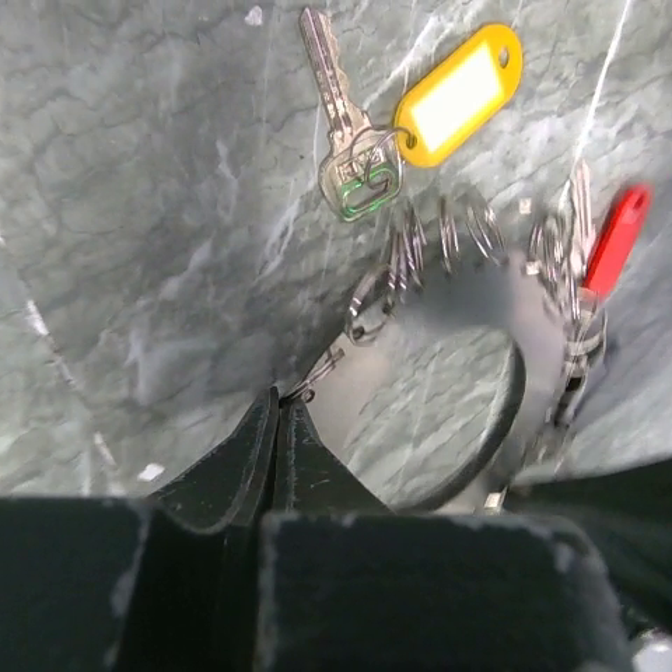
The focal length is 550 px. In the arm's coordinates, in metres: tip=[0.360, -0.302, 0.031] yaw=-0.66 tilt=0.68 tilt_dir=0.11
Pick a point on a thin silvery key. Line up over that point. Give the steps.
Thin silvery key: pixel (356, 143)
Spot straight below the gripper: (257, 378)
Offset right in the picture ≈ 0.030 m
Offset up in the picture ≈ 0.065 m
Picture right, in the arm's axes = (cos(yaw), sin(yaw)) = (cos(-0.66), sin(-0.66)) = (0.790, -0.613)
Picture up, in the arm's axes = (-sin(yaw), cos(yaw)) = (0.613, 0.790)
Move = offset right × picture right + offset up × picture up = 0.030 × (0.790, -0.613) + 0.065 × (0.613, 0.790) = (0.064, 0.033) m
New position = tip + move = (0.360, -0.302) + (0.064, 0.033) = (0.424, -0.269) m
Length of the move = √(0.064² + 0.033²) = 0.072 m
Lined up before the move (within 0.02 m)? 0.072 ≥ 0.02, so no
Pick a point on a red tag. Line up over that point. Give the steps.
Red tag: pixel (626, 217)
Spot straight below the gripper: (257, 378)
Offset right in the picture ≈ 0.153 m
Offset up in the picture ≈ 0.034 m
Picture right, in the arm's axes = (cos(yaw), sin(yaw)) = (cos(-0.66), sin(-0.66)) = (0.790, -0.613)
Picture up, in the arm's axes = (-sin(yaw), cos(yaw)) = (0.613, 0.790)
Move = offset right × picture right + offset up × picture up = 0.153 × (0.790, -0.613) + 0.034 × (0.613, 0.790) = (0.142, -0.067) m
New position = tip + move = (0.360, -0.302) + (0.142, -0.067) = (0.502, -0.369) m
Length of the move = √(0.142² + (-0.067)²) = 0.157 m
Lined up before the move (within 0.02 m)? 0.157 ≥ 0.02, so no
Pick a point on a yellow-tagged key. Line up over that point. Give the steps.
Yellow-tagged key: pixel (471, 84)
Spot straight below the gripper: (257, 378)
Offset right in the picture ≈ 0.066 m
Offset up in the picture ≈ 0.080 m
Picture right, in the arm's axes = (cos(yaw), sin(yaw)) = (cos(-0.66), sin(-0.66)) = (0.790, -0.613)
Picture up, in the arm's axes = (-sin(yaw), cos(yaw)) = (0.613, 0.790)
Move = offset right × picture right + offset up × picture up = 0.066 × (0.790, -0.613) + 0.080 × (0.613, 0.790) = (0.101, 0.023) m
New position = tip + move = (0.360, -0.302) + (0.101, 0.023) = (0.461, -0.279) m
Length of the move = √(0.101² + 0.023²) = 0.104 m
Lined up before the move (within 0.02 m)? 0.104 ≥ 0.02, so no
